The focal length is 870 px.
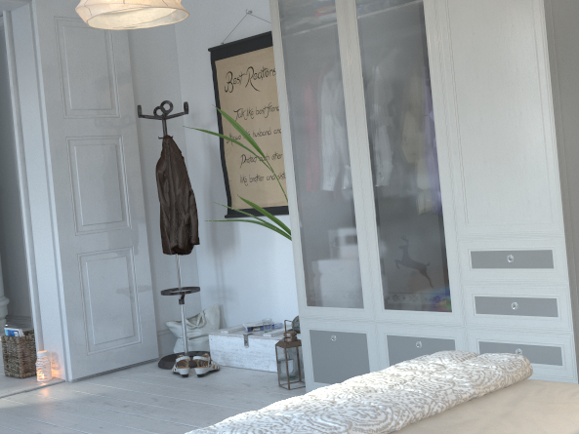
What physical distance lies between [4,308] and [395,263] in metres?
3.59

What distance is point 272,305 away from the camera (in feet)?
18.2

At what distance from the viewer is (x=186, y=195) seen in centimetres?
532

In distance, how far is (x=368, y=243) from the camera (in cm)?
404

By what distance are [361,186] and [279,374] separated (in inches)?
47.8

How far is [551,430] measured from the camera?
5.54 ft

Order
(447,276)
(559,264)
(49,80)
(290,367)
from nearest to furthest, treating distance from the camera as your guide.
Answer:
(559,264)
(290,367)
(49,80)
(447,276)

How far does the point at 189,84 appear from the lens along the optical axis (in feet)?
19.4

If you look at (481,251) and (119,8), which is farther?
(481,251)

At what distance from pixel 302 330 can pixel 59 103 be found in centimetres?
208

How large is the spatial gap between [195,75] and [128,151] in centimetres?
75

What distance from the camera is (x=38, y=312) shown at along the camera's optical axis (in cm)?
541

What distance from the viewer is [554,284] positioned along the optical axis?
343 cm

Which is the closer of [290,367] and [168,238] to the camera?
[290,367]

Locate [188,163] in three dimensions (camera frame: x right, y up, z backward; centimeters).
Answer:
(-70, 37, -599)

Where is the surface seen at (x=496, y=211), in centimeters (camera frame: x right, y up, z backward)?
(84, 2, -358)

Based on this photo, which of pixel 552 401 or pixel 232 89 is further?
pixel 232 89

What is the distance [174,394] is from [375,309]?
1299 mm

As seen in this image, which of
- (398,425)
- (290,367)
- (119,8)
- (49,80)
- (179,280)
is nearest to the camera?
(398,425)

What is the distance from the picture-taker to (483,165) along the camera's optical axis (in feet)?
11.8

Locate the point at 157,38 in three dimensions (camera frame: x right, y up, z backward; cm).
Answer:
(-90, 122, -586)

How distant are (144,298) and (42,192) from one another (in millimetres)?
959

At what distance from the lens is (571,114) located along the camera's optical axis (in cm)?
349
